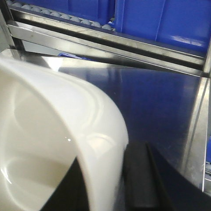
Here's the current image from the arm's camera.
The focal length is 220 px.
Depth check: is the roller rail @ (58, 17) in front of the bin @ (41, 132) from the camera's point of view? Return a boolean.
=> False
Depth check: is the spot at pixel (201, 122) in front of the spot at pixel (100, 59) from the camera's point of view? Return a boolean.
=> True
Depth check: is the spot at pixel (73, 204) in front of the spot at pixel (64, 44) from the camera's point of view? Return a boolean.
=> True
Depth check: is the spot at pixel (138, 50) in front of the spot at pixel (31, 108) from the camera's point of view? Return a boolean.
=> False
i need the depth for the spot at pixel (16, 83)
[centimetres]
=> Approx. 16.3cm.
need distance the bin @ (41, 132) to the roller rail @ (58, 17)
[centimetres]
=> Approx. 53.0cm.
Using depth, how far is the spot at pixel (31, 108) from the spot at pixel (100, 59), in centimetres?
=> Approx. 44.6cm.
